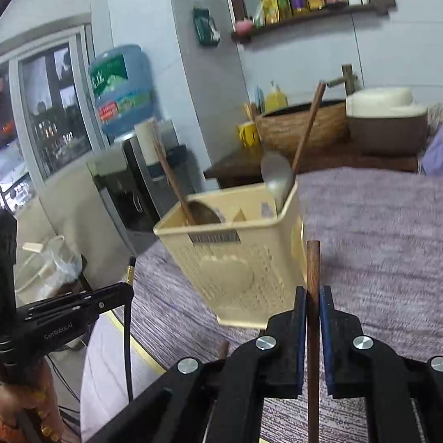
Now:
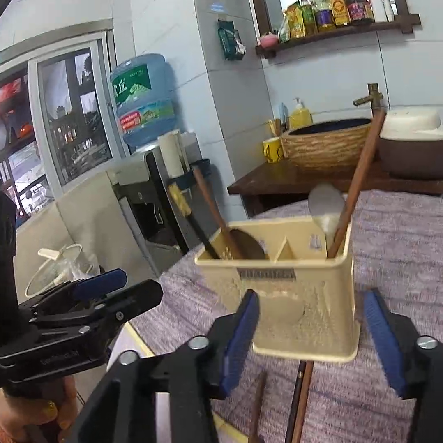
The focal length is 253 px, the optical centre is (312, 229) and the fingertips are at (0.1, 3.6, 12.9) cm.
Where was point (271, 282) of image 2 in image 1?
[219, 246]
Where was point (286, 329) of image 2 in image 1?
[242, 297]
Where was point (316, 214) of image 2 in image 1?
[267, 181]
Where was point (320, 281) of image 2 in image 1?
[262, 242]
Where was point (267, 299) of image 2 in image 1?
[219, 265]
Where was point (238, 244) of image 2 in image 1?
[196, 215]
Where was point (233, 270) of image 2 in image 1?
[186, 236]
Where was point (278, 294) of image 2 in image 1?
[228, 259]
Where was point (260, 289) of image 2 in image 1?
[211, 254]
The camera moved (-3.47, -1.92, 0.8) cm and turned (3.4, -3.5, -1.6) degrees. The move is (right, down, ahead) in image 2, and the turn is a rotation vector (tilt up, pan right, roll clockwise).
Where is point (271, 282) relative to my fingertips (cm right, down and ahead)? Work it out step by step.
Same point in image 1: (219, 246)
Lens distortion: too large to triangulate
Estimated depth ≈ 20.6 cm
Right of the camera = (x − centre x) × depth / focal length = (271 − 312) × 20.6 / 253 = -3.3 cm
Down from the camera = (y − centre y) × depth / focal length = (282 − 229) × 20.6 / 253 = 4.3 cm
Offset = (right, down, depth) − fingertips = (-3.3, 4.3, 20.6) − (0.1, 3.6, 12.9) = (-3.4, 0.7, 7.7) cm
If I closed now, would that point be between the fingertips? no
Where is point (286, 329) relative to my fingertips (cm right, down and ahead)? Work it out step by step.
Same point in image 1: (242, 297)
Lens distortion: too large to triangulate
Estimated depth ≈ 24.7 cm
Right of the camera ≈ -2.6 cm
Down from the camera ≈ 10.4 cm
Offset = (right, down, depth) − fingertips = (-2.6, 10.4, 24.7) − (0.1, 3.6, 12.9) = (-2.7, 6.8, 11.8) cm
If I closed now, would that point be between the fingertips? no
